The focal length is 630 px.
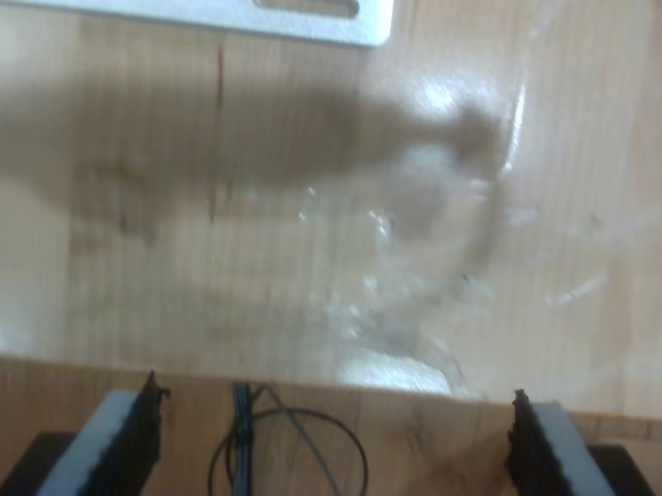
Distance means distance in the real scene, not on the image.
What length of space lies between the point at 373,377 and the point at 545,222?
7.6 centimetres

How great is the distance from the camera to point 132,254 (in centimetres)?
19.9

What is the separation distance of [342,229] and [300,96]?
0.043 metres

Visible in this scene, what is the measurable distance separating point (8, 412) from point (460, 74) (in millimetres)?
180

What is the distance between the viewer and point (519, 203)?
0.203 metres

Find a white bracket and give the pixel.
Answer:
(311, 16)

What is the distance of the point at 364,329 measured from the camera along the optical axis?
208 millimetres

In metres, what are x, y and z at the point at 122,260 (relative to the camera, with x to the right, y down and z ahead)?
(-0.068, 0.005, 0.199)

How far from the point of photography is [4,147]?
191 millimetres

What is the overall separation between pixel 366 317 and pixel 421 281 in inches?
0.85

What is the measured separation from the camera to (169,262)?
0.657 ft

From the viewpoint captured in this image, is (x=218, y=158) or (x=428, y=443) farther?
(x=428, y=443)

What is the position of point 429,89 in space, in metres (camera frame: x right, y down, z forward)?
(0.028, -0.048, 0.195)

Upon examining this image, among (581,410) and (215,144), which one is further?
(581,410)

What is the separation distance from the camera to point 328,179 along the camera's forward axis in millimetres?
198

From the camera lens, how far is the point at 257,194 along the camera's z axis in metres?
0.198

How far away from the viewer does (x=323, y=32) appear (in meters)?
0.186
